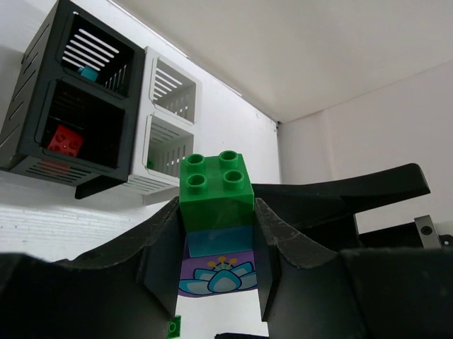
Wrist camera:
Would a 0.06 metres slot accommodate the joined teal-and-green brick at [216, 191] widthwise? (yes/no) Yes.
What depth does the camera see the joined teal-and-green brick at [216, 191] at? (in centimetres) 12.0
